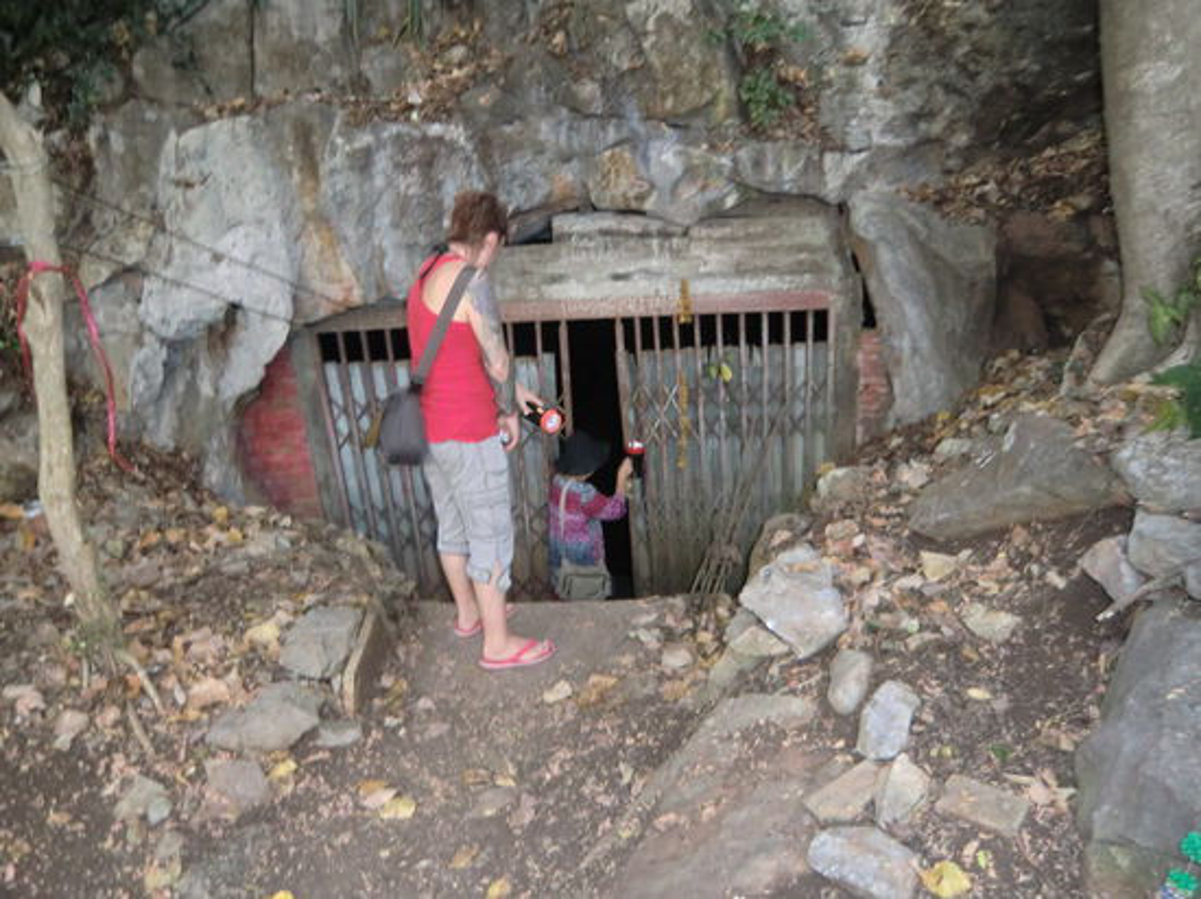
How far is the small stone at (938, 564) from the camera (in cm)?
380.3
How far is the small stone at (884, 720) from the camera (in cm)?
310.9
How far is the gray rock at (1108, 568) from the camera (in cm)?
318.0
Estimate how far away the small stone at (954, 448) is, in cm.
477.3
